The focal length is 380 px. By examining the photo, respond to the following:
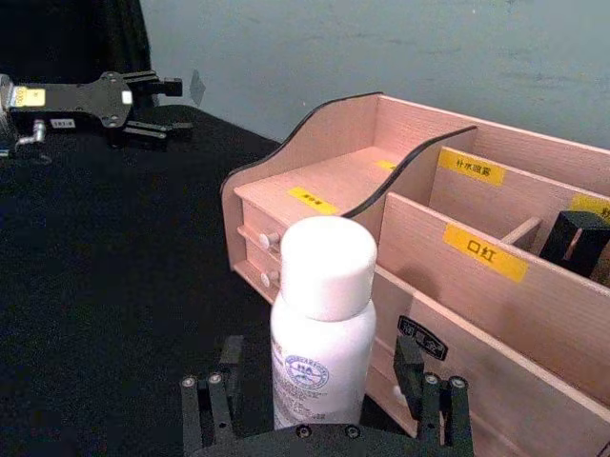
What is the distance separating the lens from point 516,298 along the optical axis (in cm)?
21.0

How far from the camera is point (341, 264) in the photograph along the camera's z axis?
124 mm

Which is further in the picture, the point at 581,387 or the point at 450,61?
the point at 450,61

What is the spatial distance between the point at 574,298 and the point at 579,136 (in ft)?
0.724

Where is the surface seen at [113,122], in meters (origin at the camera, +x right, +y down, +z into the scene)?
(-0.167, -0.094, 0.330)

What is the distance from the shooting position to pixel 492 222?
0.269m

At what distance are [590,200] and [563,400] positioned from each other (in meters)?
0.128

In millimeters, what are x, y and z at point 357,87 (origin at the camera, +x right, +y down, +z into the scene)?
(73, -188, 495)

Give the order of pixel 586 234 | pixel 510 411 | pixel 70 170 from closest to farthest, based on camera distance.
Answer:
pixel 510 411 < pixel 586 234 < pixel 70 170

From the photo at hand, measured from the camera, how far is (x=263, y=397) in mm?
241

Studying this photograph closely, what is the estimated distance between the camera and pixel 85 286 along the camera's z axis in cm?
32.7

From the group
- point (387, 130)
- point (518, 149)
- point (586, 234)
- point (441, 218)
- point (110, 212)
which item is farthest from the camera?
point (110, 212)

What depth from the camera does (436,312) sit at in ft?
0.608

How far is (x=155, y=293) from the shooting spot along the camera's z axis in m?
0.321

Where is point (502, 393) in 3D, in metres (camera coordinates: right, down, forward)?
(0.091, 0.075, 0.169)

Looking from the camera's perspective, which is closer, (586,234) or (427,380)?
(427,380)

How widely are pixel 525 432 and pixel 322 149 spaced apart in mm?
266

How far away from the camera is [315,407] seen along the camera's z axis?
0.156m

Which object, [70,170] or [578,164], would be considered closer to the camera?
[578,164]

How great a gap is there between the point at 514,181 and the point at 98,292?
1.101ft

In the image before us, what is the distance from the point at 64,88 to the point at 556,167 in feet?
1.378

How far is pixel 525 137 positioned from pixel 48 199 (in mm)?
516

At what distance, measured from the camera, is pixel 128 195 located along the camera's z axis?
18.68 inches
